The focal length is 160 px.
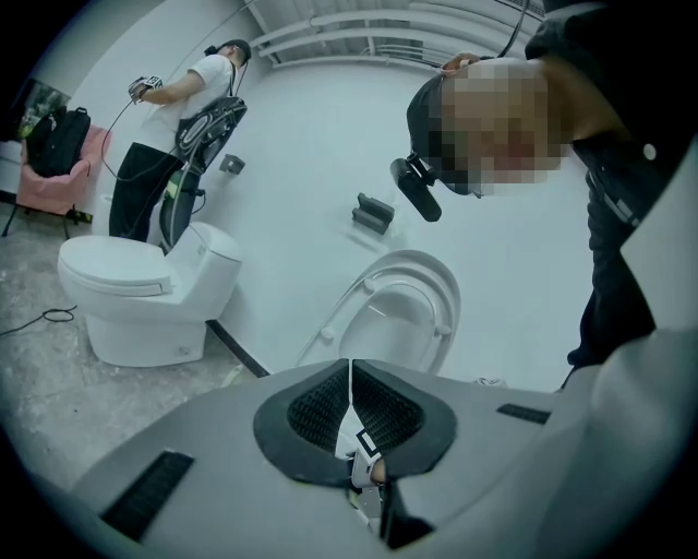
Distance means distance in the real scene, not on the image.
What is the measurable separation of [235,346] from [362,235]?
0.972 metres

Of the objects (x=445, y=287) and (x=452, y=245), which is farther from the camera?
(x=452, y=245)

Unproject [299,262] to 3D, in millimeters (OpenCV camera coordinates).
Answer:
(-243, -82, 788)

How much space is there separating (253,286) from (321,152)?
2.823 ft

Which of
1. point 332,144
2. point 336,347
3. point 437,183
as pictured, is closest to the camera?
point 336,347

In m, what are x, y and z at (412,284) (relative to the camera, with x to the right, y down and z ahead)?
(0.189, 0.016, 0.464)

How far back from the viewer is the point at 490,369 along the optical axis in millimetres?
553

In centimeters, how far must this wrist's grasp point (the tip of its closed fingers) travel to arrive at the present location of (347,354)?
44.4

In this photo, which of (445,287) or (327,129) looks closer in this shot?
(445,287)

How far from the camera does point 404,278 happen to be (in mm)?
472

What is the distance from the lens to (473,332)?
0.591 meters

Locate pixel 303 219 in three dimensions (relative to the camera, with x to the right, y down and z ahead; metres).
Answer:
(-0.230, -0.304, 0.799)

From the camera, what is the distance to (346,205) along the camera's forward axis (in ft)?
2.485

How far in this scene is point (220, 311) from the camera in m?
0.639

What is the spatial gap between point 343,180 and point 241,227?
26.27 inches

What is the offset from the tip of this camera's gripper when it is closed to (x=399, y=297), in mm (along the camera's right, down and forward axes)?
(154, 5, 395)

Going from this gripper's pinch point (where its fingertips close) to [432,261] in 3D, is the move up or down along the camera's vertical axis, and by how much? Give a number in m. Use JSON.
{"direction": "up", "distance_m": 0.112}

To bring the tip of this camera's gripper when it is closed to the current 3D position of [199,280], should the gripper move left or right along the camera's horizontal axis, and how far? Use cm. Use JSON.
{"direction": "left", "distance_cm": 56.9}

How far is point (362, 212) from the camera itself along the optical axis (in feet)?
2.216

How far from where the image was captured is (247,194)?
89.7cm

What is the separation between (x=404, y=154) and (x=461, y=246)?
550mm

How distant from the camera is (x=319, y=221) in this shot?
30.77 inches

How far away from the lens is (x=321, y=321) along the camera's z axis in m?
0.742

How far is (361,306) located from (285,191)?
0.789m

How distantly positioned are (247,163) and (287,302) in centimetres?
105.9

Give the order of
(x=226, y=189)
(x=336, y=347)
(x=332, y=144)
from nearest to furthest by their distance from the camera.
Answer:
(x=336, y=347), (x=332, y=144), (x=226, y=189)
